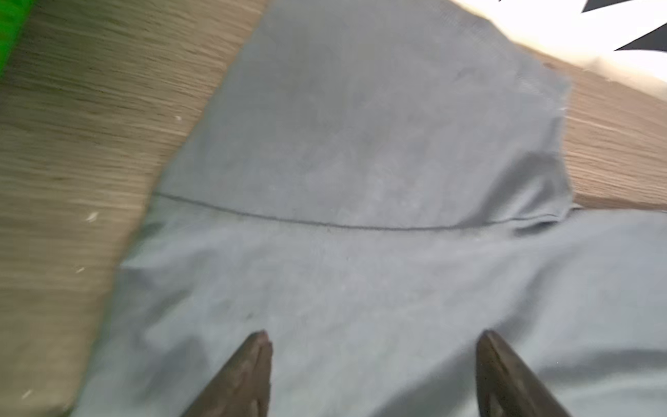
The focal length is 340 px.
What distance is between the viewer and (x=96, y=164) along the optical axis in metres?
0.169

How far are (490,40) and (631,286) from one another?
7.86 inches

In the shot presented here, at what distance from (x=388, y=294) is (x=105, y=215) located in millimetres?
143

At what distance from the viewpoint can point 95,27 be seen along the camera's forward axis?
170mm

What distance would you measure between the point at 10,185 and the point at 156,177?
2.15 inches

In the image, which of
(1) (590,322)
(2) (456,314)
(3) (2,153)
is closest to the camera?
(3) (2,153)

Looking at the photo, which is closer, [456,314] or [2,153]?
[2,153]

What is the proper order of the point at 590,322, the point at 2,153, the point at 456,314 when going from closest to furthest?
the point at 2,153
the point at 456,314
the point at 590,322

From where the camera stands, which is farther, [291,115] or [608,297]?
[608,297]

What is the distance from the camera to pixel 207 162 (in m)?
0.180

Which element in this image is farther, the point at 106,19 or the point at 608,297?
the point at 608,297

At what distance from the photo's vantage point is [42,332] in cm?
16.4

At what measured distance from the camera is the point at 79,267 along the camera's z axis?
0.167 metres

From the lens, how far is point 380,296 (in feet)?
0.646

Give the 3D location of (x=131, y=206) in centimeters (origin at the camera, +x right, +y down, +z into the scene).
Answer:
(-9.3, -0.2, 17.2)

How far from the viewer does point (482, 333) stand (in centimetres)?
21.0

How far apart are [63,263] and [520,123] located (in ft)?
0.873

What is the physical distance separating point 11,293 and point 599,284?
0.329 meters

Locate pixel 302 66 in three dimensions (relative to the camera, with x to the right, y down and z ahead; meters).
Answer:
(-0.017, -0.077, 0.192)

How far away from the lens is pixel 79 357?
0.546ft

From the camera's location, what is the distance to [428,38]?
0.698ft

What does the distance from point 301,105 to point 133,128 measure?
82 millimetres

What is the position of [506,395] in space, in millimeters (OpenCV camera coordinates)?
(39, 38, 79)
